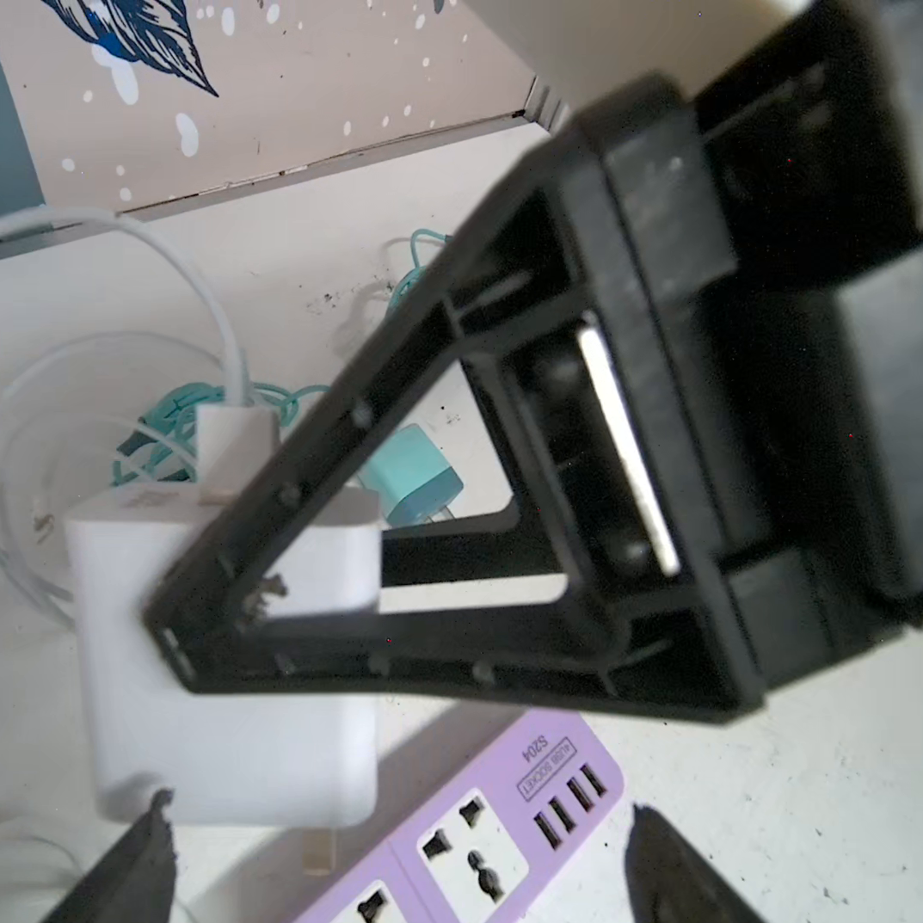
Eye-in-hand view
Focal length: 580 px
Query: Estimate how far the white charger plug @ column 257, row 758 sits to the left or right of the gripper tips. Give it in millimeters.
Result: About 22 mm to the left.
